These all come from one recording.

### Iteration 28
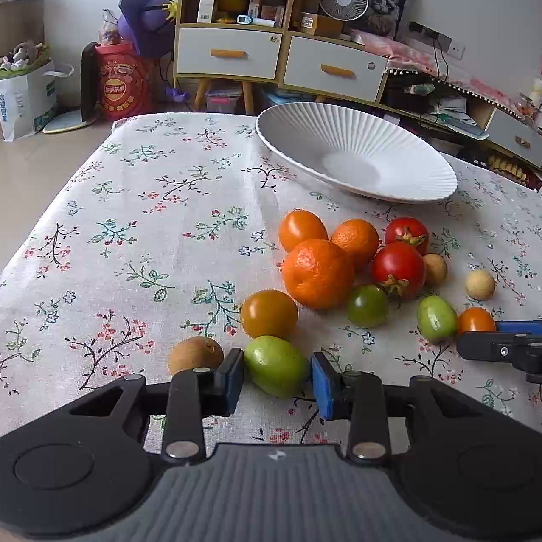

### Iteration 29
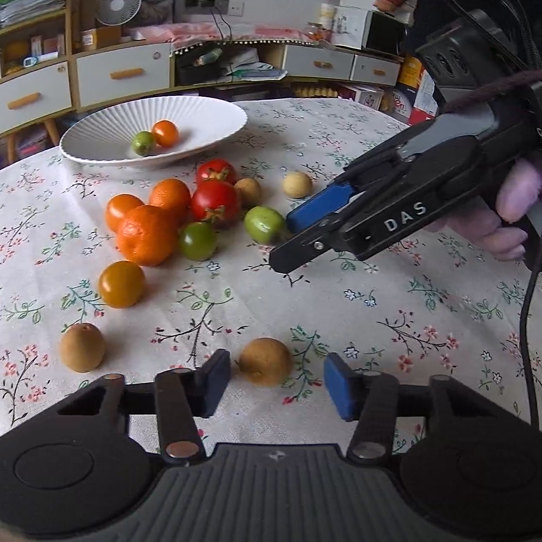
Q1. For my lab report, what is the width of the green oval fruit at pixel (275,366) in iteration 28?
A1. 1.3 inches

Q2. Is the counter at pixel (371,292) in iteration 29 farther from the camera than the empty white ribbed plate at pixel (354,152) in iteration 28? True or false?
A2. false

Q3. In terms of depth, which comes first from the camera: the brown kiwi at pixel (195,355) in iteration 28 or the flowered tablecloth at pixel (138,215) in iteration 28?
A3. the brown kiwi

